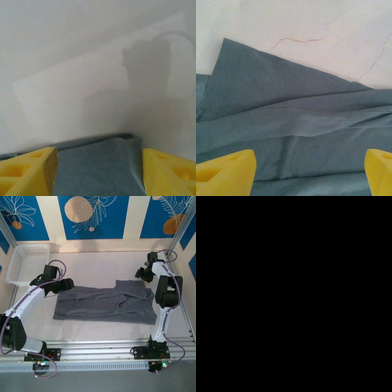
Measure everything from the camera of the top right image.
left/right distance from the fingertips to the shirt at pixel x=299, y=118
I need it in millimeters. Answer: 14 mm left.
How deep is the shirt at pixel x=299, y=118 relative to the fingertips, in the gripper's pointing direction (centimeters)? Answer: ~12.5 cm.
